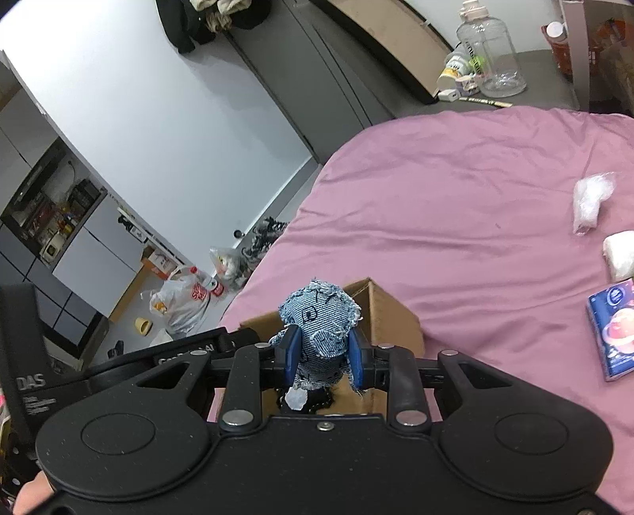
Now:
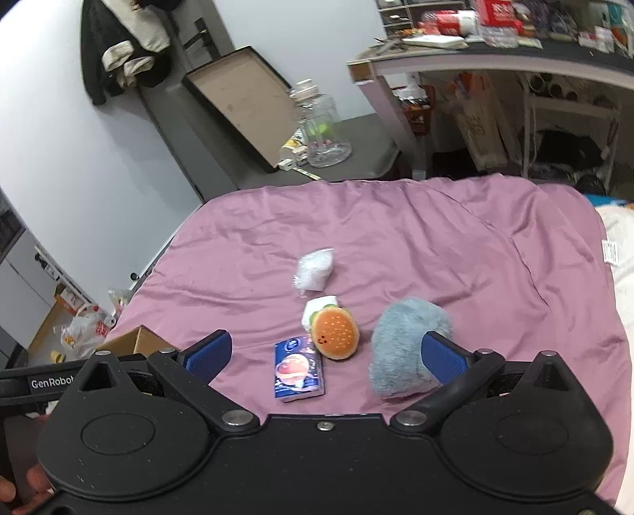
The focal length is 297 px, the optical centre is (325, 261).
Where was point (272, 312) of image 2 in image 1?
[545, 255]
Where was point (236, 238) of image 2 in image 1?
[438, 164]
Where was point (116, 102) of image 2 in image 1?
[206, 49]
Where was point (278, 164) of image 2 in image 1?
[438, 95]
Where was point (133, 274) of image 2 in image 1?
[237, 232]
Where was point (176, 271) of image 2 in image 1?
[343, 208]
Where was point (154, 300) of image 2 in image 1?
[314, 247]
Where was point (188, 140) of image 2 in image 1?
[295, 86]
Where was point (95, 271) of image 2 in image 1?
[192, 229]
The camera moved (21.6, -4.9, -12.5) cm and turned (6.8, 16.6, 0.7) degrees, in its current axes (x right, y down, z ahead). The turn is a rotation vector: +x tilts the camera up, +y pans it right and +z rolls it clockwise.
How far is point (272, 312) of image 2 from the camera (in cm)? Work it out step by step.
Same point in image 1: (545, 255)
Lens distortion: too large to triangulate
Depth ~ 41.1 cm
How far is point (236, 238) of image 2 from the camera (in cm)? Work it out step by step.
Same point in image 1: (438, 164)
Lens distortion: too large to triangulate
Depth ~ 56.8 cm
